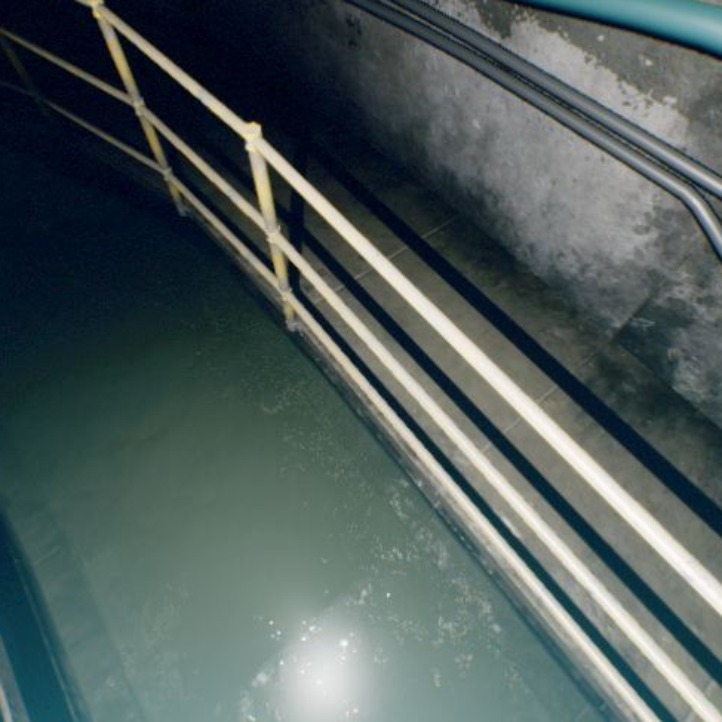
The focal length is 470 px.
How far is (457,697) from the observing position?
280 centimetres

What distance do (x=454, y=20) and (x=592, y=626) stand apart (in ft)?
9.45

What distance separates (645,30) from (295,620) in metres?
3.34

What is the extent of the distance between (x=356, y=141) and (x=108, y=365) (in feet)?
8.39

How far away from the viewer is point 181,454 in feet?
11.2

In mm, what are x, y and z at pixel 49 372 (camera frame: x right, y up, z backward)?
(-2330, -69, -3704)

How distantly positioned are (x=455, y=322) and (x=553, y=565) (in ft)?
4.34

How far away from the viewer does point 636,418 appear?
2493mm

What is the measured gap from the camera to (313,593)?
303 cm

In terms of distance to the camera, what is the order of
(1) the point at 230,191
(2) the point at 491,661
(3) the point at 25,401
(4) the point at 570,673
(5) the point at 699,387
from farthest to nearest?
(3) the point at 25,401 → (2) the point at 491,661 → (4) the point at 570,673 → (5) the point at 699,387 → (1) the point at 230,191

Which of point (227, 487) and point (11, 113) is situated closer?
point (227, 487)

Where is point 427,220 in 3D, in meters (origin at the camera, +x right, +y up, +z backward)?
(0.46, 0.97, -3.15)

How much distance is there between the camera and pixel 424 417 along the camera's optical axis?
8.19 ft

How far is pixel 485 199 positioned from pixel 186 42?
125 inches

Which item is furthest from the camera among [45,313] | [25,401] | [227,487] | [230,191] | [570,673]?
[45,313]

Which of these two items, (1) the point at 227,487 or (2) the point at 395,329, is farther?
(1) the point at 227,487

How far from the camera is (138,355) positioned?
3.78 meters

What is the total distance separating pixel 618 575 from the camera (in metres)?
2.15

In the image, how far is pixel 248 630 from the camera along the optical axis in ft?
9.67

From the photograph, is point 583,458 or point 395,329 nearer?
point 583,458

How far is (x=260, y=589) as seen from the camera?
3.04m

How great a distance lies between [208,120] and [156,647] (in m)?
3.56

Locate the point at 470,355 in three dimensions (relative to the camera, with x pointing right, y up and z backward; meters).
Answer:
(0.30, 0.02, -1.26)
